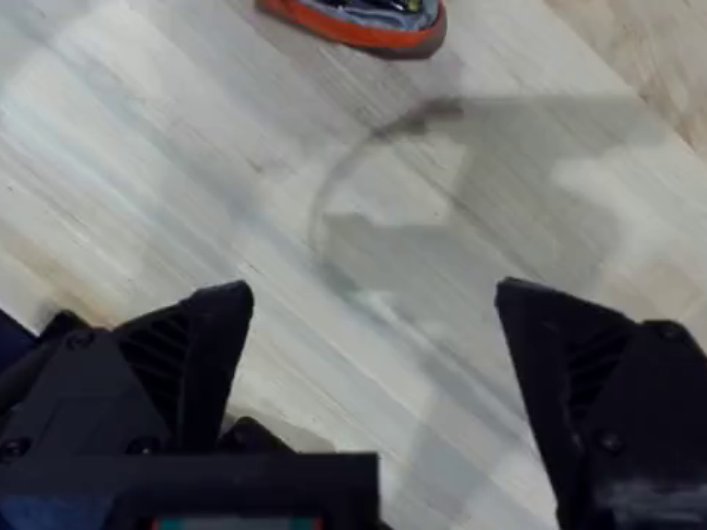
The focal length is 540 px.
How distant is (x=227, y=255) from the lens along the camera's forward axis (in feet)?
1.373

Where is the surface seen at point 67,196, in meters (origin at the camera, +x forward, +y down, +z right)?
(0.420, -0.053, -0.220)

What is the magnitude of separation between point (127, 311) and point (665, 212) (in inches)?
16.27

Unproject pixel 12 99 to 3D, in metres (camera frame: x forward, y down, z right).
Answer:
(0.403, -0.122, -0.251)

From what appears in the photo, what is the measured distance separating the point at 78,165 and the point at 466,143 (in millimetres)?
288

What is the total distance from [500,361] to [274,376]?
18.0 centimetres

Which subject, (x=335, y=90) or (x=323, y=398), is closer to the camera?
(x=335, y=90)

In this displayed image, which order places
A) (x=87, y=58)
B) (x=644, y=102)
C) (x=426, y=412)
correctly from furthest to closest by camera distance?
1. (x=426, y=412)
2. (x=87, y=58)
3. (x=644, y=102)

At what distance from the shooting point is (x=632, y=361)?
11.8 cm

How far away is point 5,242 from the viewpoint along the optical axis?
0.438 m

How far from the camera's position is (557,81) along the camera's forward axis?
35.3 cm

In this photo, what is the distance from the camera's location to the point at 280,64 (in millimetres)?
372

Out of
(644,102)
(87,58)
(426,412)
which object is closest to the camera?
(644,102)

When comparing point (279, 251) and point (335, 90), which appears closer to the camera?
point (335, 90)

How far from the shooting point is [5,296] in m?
0.453

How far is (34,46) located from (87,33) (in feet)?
0.138

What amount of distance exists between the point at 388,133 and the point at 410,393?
20.5 cm

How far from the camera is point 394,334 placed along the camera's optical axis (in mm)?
420

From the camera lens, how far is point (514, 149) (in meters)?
0.369

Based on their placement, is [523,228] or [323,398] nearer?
[523,228]

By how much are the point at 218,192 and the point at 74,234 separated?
0.125 meters

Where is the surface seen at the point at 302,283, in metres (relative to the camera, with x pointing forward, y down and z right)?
(0.417, 0.014, -0.039)

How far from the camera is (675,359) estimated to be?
0.118 m
